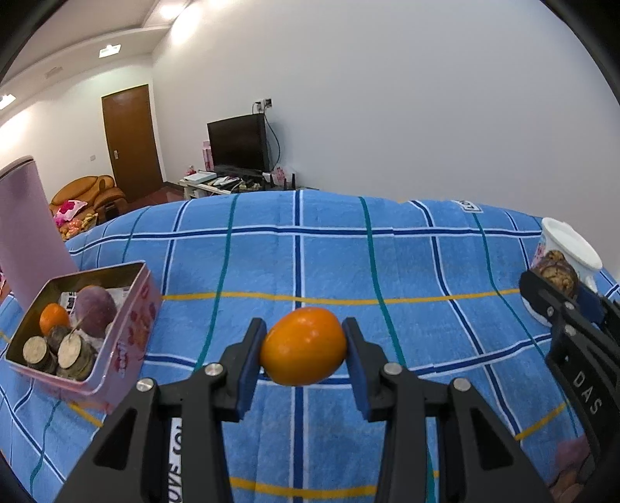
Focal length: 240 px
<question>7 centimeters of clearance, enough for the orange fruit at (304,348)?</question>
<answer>yes</answer>
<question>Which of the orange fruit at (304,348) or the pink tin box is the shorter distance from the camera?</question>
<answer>the orange fruit</answer>
